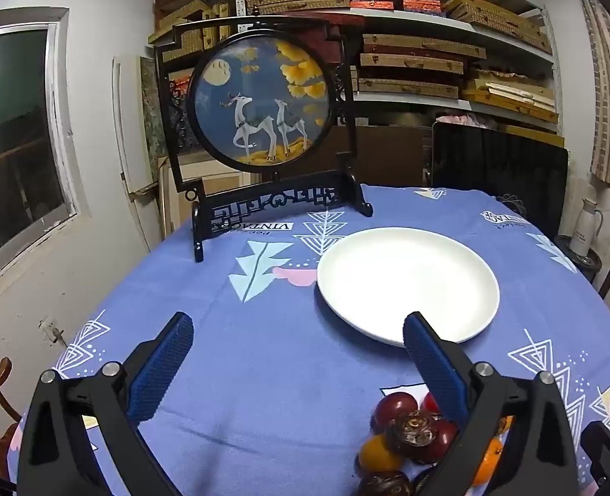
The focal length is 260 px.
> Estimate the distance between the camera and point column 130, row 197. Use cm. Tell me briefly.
Point column 130, row 197 is at a depth of 119.6 cm.
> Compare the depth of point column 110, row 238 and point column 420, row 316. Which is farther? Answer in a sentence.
Out of point column 110, row 238 and point column 420, row 316, the one further from the camera is point column 110, row 238.
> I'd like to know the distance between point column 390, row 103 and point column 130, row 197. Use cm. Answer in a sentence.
Going straight from point column 390, row 103 to point column 130, row 197 covers 150.1 cm.
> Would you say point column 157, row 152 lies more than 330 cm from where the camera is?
no
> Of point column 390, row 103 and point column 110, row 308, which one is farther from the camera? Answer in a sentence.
When point column 110, row 308 and point column 390, row 103 are compared by camera distance, the farther is point column 390, row 103.
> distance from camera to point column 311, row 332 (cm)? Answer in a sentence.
The photo places point column 311, row 332 at a depth of 29.2 cm.
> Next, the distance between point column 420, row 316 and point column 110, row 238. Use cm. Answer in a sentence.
The actual distance between point column 420, row 316 and point column 110, row 238 is close to 144.9 cm.
